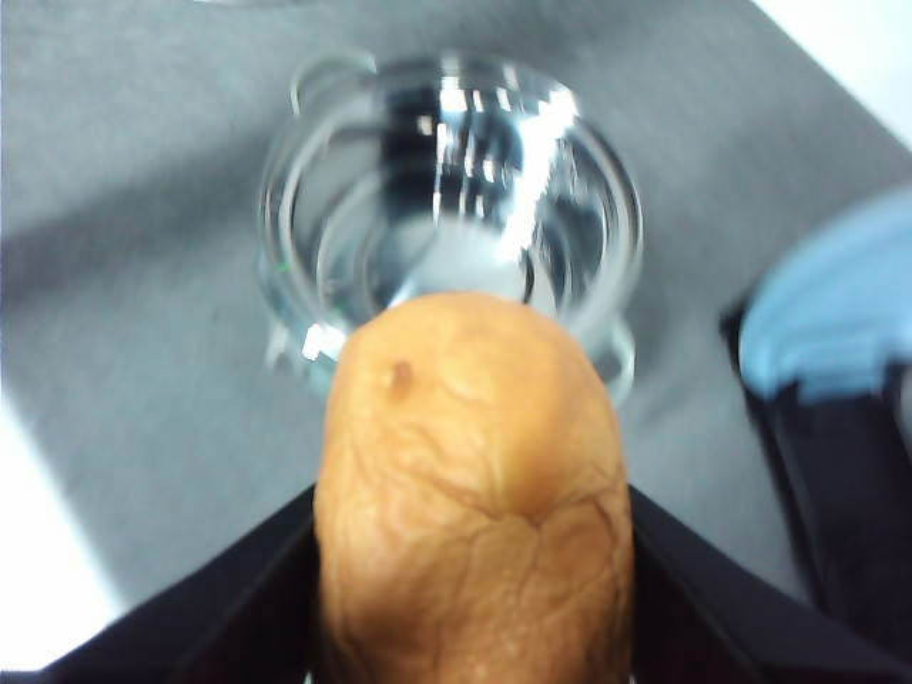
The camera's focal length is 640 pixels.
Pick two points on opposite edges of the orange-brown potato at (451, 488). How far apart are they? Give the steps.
Real size ≈ 4.5 cm
Endpoints: (317, 488), (626, 488)
Size in the image = 626 - 317 = 309 px
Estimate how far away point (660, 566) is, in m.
0.088
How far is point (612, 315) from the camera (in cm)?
39.2
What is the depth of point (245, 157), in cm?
55.5
